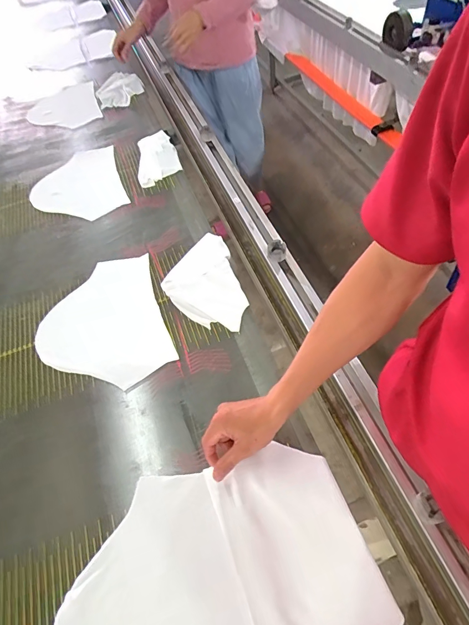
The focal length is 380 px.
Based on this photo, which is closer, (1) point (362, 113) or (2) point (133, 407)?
(2) point (133, 407)

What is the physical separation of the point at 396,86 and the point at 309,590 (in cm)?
143.8

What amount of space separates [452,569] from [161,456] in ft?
1.353

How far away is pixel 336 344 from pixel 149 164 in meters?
0.774

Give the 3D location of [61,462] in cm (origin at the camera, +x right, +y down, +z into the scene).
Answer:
(-27.2, 23.7, 59.9)

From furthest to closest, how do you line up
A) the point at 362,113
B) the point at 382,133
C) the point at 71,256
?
the point at 362,113 > the point at 382,133 > the point at 71,256

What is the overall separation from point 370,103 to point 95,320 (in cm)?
129.5

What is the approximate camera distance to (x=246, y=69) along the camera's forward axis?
140.3cm

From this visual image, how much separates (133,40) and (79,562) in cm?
155.6

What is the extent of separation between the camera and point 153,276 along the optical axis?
0.805 m

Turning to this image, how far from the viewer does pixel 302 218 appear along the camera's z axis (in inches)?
78.56

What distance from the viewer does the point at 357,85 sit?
1.512 m

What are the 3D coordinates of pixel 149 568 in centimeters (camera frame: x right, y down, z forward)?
(-11.1, 33.7, 50.1)

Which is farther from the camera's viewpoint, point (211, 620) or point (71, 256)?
point (71, 256)

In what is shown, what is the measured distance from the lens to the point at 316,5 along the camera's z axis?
1459mm

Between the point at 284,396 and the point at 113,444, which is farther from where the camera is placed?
the point at 113,444

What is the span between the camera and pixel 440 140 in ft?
0.911

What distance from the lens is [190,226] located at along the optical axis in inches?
35.48

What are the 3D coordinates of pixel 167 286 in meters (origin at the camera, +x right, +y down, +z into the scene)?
(-0.137, -0.053, 0.778)

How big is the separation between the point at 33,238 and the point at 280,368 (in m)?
0.960

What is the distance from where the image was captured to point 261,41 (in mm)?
1981

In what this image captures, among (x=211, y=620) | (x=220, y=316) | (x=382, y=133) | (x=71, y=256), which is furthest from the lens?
(x=382, y=133)

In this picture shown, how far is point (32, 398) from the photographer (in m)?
0.665
